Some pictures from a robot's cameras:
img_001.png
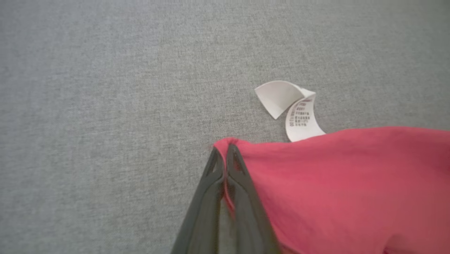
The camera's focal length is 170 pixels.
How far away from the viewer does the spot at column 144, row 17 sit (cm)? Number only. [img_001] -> 14
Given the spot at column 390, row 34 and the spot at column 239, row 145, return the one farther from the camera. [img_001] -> spot at column 390, row 34
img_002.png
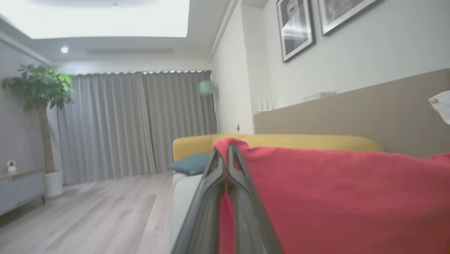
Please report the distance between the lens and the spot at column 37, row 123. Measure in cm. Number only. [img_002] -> 249
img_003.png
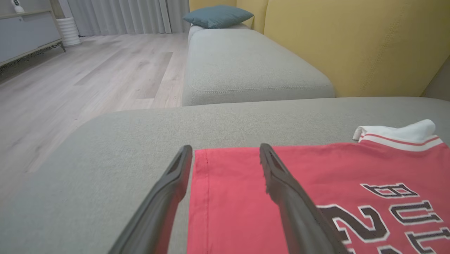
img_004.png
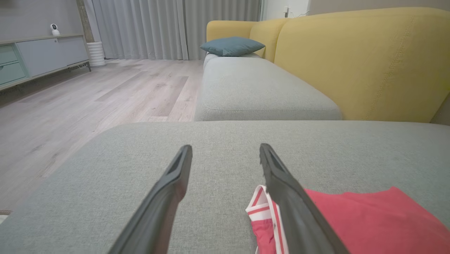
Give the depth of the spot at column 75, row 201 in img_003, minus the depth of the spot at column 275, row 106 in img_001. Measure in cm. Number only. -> 11
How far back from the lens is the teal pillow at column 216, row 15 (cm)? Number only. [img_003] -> 142
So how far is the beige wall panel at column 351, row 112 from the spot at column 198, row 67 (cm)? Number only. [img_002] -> 348
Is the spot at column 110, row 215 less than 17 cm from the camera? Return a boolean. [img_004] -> False
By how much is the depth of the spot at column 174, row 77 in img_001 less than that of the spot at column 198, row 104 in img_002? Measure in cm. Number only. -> 368
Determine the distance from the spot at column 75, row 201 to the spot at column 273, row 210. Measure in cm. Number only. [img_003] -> 26
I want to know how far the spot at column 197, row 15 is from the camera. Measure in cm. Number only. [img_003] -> 149
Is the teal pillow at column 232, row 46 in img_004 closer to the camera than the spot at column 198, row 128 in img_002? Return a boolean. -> True
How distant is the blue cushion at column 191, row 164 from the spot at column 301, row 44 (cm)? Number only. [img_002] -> 147
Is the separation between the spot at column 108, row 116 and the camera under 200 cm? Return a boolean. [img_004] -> True
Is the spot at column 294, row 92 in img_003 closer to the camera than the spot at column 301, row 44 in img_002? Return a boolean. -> True
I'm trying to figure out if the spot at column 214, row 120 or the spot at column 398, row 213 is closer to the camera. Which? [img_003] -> spot at column 398, row 213
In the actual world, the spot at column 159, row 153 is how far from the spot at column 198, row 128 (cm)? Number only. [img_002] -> 97
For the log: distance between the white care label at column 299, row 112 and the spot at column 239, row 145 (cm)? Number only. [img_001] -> 4
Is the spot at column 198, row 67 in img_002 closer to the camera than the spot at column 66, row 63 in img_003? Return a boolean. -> False
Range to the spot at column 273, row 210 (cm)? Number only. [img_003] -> 20
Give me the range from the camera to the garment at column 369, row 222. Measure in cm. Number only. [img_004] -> 16
